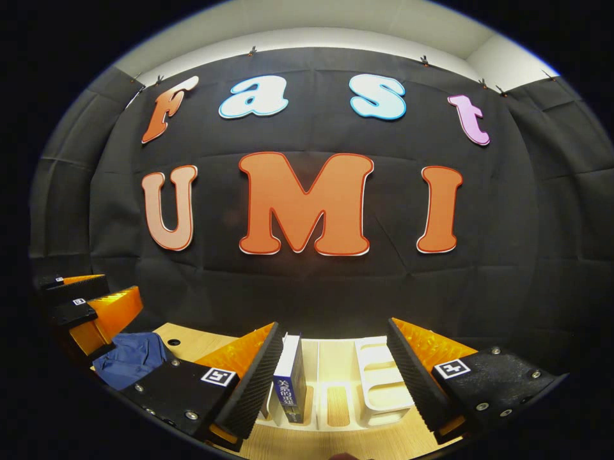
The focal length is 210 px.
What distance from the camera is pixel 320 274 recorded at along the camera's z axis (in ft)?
1.875

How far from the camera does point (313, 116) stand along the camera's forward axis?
53.7 cm

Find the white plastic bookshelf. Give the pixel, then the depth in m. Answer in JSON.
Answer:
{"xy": [372, 383], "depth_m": 0.253}

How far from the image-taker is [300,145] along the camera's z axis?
542 millimetres

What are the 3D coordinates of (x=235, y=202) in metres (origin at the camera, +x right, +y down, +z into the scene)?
(-0.209, -0.091, 0.565)

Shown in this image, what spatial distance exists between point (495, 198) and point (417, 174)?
36.6 cm

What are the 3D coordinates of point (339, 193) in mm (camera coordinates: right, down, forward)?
(84, -111, 532)

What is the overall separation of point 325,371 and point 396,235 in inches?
18.12

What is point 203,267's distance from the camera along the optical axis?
0.596 meters

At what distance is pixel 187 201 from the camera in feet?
1.862

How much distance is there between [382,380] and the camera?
0.258 meters

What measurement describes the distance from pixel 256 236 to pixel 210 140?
0.388m

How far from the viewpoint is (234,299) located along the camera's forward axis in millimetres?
611

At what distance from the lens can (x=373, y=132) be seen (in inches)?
20.64

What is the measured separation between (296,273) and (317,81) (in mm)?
730
